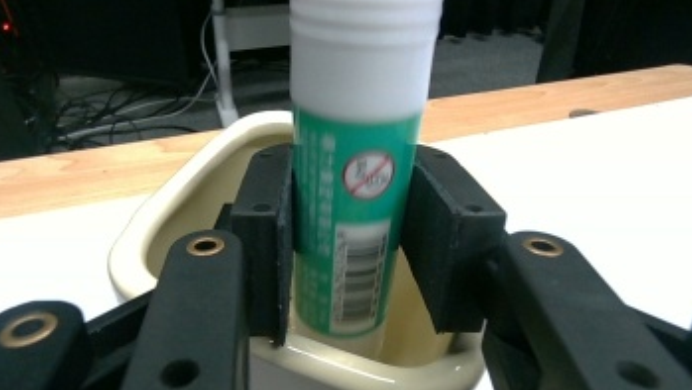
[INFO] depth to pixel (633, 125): 15.5 inches
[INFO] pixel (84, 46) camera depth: 63.8 inches
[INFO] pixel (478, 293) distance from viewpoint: 3.2 inches
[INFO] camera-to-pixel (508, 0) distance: 92.9 inches
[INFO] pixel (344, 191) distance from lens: 3.4 inches
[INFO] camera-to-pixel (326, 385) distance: 2.9 inches
